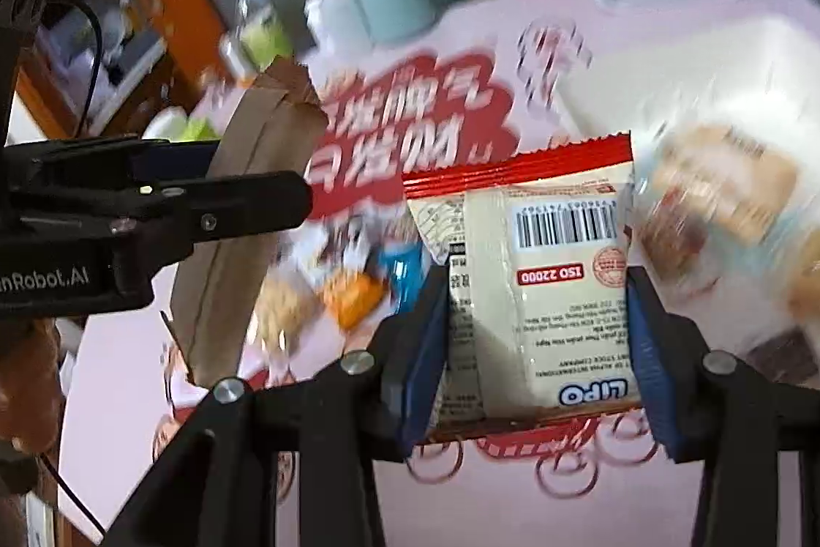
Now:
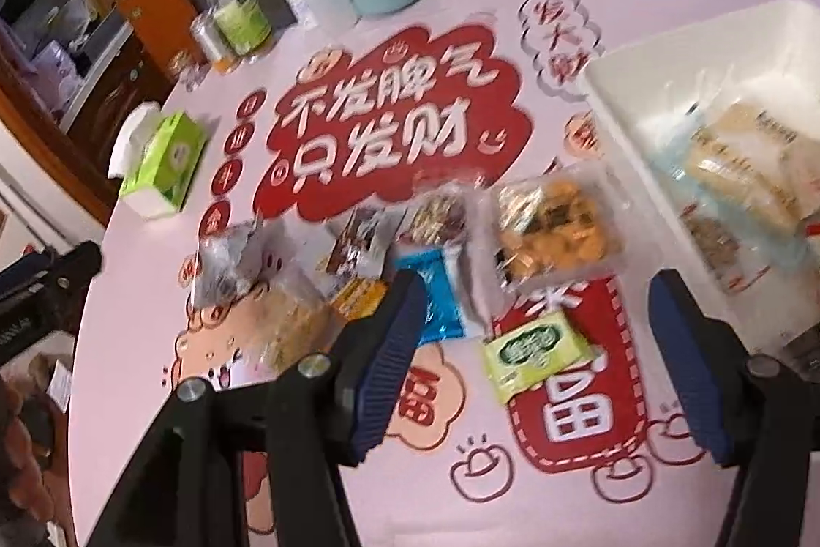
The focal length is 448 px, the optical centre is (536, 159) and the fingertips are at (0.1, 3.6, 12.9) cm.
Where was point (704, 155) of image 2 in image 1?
[669, 167]
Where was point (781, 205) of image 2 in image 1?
[746, 214]
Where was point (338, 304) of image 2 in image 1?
[324, 292]
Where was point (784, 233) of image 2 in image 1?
[748, 241]
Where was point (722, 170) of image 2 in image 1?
[685, 181]
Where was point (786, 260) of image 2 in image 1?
[750, 265]
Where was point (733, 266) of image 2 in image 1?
[695, 270]
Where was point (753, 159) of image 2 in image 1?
[718, 171]
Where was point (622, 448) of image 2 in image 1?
[569, 441]
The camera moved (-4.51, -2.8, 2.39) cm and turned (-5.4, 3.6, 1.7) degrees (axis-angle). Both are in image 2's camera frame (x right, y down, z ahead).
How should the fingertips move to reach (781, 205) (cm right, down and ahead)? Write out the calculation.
Match in image 1: (746, 214)
Lens distortion: too large to triangulate
Estimated depth ≈ 29.4 cm
Right of the camera ≈ 18.1 cm
Down from the camera ≈ 3.4 cm
Offset = (right, down, depth) − fingertips = (18.1, 3.4, 29.4) − (0.1, 3.6, 12.9) = (18.0, -0.2, 16.5) cm
Would the fingertips close on that exact spot? no
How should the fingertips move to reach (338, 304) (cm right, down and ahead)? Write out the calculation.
Match in image 1: (324, 292)
Lens distortion: noticeable, but triangulation still works here
Corrected for the turn = (324, 292) rotated by (5.4, -3.6, -1.7) degrees = (298, 257)
Shift in y = 257 − 304 = -47 px
Pixels from centre = 257 − 159 = 98 px
Depth = (focal length × move down − pixels from centre × move ahead) / shift = (448 × (-2.8) − 98 × 2.39) / (-47) = (-1254.4 − 234.22) / (-47) = -1488.62 / (-47) = 31.7 cm
Right of the camera ≈ -15.7 cm
Down from the camera ≈ 11.5 cm
Offset = (right, down, depth) − fingertips = (-15.7, 11.5, 31.7) − (0.1, 3.6, 12.9) = (-15.8, 7.9, 18.8) cm
Would the fingertips close on that exact spot? no
